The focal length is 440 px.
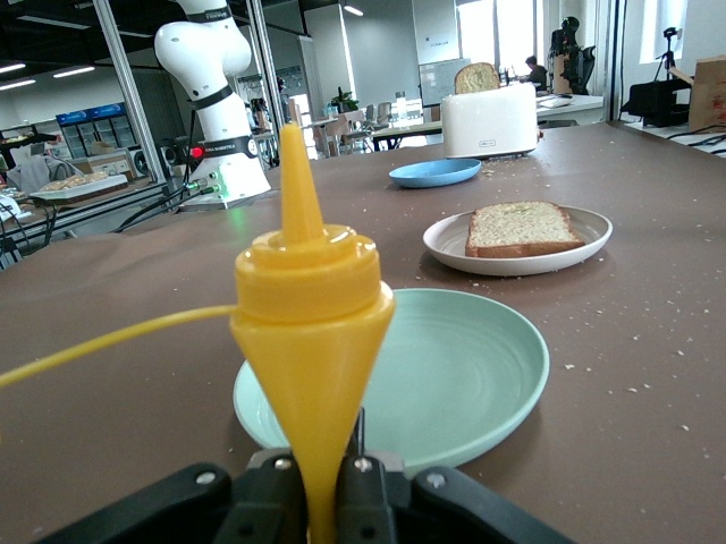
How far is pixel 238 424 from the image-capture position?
0.940ft

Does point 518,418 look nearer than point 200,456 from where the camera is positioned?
Yes

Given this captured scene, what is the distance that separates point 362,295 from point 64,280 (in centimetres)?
72.6

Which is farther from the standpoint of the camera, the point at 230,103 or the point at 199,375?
the point at 230,103

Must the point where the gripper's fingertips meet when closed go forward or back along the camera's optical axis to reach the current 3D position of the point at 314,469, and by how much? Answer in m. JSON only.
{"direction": "back", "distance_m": 0.051}

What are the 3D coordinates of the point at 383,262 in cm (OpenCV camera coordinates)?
(2.1, -1.4, 52.7)

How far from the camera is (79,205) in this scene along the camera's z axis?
162.3 centimetres

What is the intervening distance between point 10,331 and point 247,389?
0.396m

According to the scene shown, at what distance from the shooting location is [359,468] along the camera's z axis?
0.115 meters

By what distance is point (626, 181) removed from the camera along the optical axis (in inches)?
27.80

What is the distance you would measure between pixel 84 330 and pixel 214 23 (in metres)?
0.765

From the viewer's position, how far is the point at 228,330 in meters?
0.420

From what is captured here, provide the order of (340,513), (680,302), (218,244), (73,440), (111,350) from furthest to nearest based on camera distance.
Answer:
(218,244) → (111,350) → (680,302) → (73,440) → (340,513)

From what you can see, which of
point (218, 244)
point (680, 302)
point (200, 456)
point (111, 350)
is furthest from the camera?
point (218, 244)

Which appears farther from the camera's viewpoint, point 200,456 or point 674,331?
point 674,331

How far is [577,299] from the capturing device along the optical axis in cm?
37.1

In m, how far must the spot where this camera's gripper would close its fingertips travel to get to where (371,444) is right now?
0.086

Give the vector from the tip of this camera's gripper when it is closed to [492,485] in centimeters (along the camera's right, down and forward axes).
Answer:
(7.3, 4.3, 4.9)

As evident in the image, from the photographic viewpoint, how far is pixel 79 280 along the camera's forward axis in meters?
0.655

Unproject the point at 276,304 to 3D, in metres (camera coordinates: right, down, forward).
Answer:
(-0.021, 0.007, 0.104)

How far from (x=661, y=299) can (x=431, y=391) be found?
215 millimetres

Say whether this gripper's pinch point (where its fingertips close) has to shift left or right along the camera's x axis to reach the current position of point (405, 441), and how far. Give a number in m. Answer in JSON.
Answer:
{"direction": "right", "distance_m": 0.032}

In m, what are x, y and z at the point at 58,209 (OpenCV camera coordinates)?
(-1.129, -0.239, 1.596)

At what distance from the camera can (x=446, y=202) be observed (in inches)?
29.96

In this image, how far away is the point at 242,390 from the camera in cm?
27.6

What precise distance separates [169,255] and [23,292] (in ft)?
0.673

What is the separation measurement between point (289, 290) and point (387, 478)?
5.6 cm
